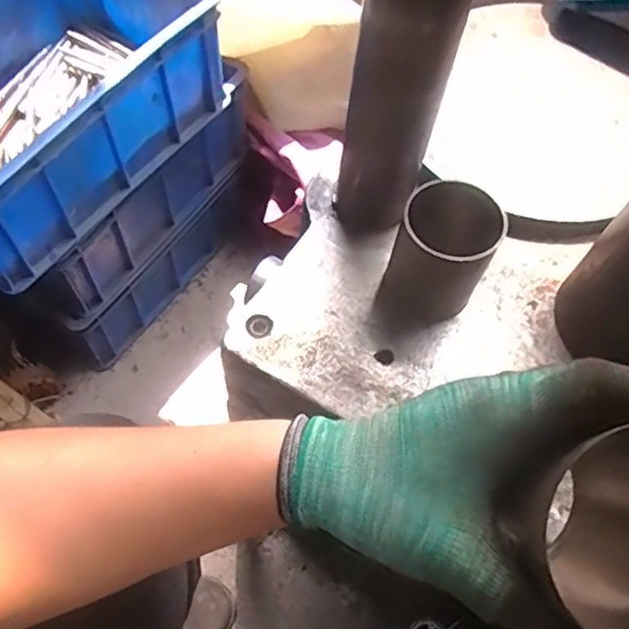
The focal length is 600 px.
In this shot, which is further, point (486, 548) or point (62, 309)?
point (62, 309)

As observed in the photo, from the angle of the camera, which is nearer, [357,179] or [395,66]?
[395,66]

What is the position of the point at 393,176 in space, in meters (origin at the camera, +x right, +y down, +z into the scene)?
(0.061, -0.107, 0.497)

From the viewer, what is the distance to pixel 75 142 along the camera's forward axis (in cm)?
63.3

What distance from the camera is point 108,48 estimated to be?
0.841 m

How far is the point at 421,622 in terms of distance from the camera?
0.764m

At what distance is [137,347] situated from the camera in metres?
0.942

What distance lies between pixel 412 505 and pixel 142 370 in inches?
29.27

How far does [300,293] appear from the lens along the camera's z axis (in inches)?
19.70

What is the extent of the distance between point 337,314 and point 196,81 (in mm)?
418

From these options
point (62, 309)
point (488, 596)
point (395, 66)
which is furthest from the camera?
point (62, 309)

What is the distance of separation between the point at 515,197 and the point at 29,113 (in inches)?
24.53

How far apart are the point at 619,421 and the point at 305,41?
78.5 centimetres

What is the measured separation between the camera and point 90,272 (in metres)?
0.770

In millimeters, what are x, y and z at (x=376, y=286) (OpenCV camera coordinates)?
(50, -22, 509)

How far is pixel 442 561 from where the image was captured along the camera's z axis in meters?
0.242

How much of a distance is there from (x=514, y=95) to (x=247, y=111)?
450 mm

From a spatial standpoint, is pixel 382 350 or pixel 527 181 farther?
pixel 527 181

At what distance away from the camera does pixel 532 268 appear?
0.521 m

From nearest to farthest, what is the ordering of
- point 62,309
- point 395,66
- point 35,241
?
point 395,66 → point 35,241 → point 62,309

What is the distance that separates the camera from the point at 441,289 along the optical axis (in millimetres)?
451

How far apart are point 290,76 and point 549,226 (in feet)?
1.715

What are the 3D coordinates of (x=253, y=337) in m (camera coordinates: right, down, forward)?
(-0.050, 0.019, 0.477)
